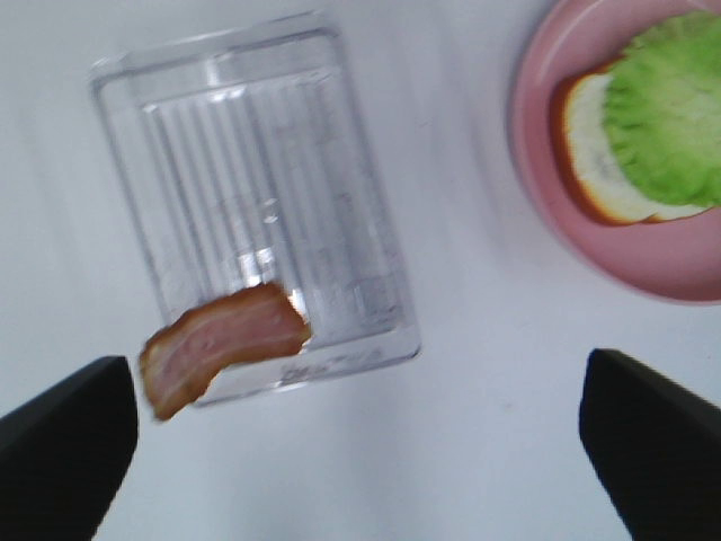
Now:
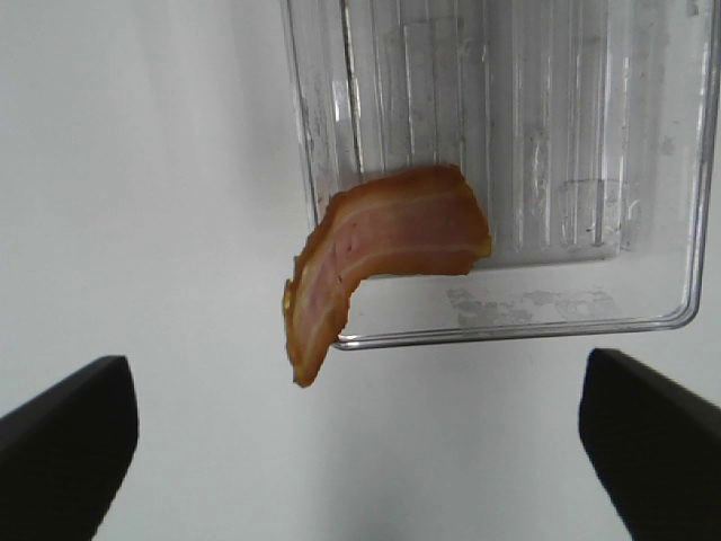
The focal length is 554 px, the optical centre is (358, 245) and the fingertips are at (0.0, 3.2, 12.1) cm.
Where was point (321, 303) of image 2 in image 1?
[177, 375]
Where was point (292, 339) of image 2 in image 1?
[147, 389]
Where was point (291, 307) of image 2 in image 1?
[144, 368]
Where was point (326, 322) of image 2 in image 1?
[182, 388]
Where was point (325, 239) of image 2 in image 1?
[175, 333]
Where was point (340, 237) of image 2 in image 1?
[196, 337]
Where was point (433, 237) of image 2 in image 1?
[269, 331]
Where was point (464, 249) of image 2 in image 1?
[292, 337]
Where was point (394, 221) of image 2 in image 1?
[240, 324]
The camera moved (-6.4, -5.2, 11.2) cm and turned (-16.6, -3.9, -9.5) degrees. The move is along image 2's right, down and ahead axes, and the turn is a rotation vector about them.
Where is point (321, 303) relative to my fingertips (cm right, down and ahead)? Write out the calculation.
Match in image 1: (177, 375)
Lens distortion: small
With the camera's turn undone = (177, 375) rotated by (16.6, 3.9, 9.5) degrees = (216, 185)
Disparity in y = 185 - 303 = -118 px
Pixels from centre = 185 - 245 = -60 px
Depth = (focal length × move down - pixels from centre × move ahead) / disparity = (554 × (-5.2) - (-60) × 11.2) / (-118) = (-2880.8 - (-672)) / (-118) = -2208.8 / (-118) = 18.7 cm
Right of the camera = (x - centre x) × depth / focal length = (321 - 358) × 18.7 / 554 = -1.2 cm
Down from the camera = (y - centre y) × depth / focal length = (303 - 245) × 18.7 / 554 = 2.0 cm
Offset = (right, down, depth) - fingertips = (-1.2, 2.0, 18.7) - (0.0, 3.2, 12.1) = (-1.2, -1.2, 6.6) cm
Between the fingers? no
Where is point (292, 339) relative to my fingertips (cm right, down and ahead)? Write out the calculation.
Match in image 1: (147, 389)
Lens distortion: small
With the camera's turn undone = (147, 389) rotated by (16.6, 3.9, 9.5) degrees = (187, 193)
Disparity in y = 193 - 339 = -146 px
Pixels from centre = 193 - 245 = -52 px
Depth = (focal length × move down - pixels from centre × move ahead) / disparity = (554 × (-5.2) - (-52) × 11.2) / (-146) = (-2880.8 - (-582.4)) / (-146) = -2298.4 / (-146) = 15.7 cm
Right of the camera = (x - centre x) × depth / focal length = (292 - 358) × 15.7 / 554 = -1.9 cm
Down from the camera = (y - centre y) × depth / focal length = (339 - 245) × 15.7 / 554 = 2.7 cm
Offset = (right, down, depth) - fingertips = (-1.9, 2.7, 15.7) - (0.0, 3.2, 12.1) = (-1.9, -0.5, 3.6) cm
Between the fingers? no
